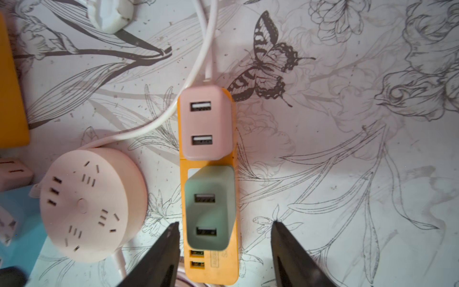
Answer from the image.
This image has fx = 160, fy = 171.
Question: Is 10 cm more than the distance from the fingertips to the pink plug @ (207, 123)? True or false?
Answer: True.

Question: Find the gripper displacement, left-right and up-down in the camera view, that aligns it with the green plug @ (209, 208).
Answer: Left by 1.0 cm; up by 1.4 cm.

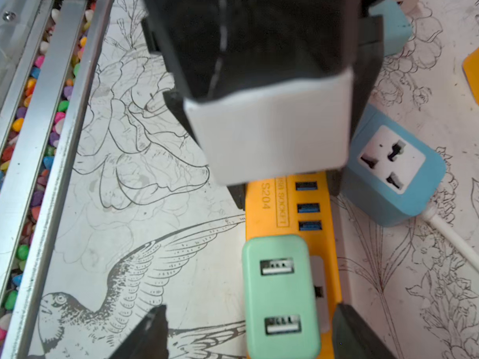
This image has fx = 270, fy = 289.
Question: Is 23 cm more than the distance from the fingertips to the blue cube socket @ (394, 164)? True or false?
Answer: True.

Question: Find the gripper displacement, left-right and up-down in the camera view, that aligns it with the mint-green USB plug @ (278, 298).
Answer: Right by 0.9 cm; up by 0.7 cm.

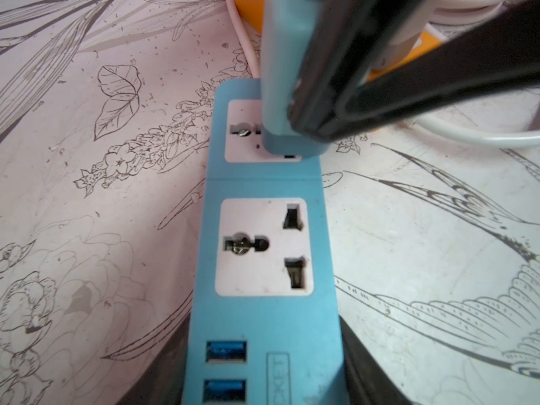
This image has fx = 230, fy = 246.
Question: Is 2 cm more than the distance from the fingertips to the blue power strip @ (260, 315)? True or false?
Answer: False.

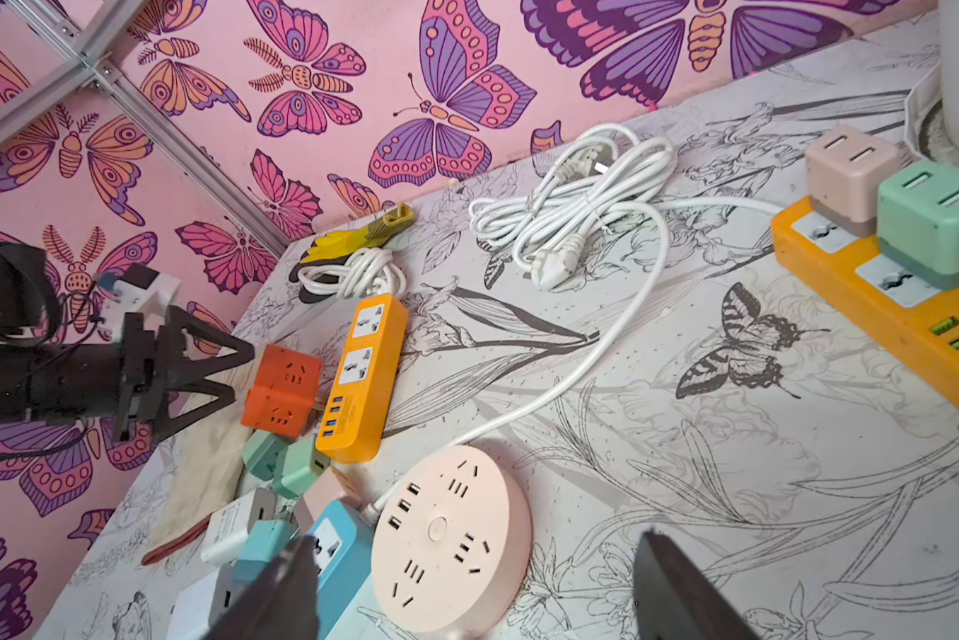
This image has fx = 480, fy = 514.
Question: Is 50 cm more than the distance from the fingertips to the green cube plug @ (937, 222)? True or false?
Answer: True.

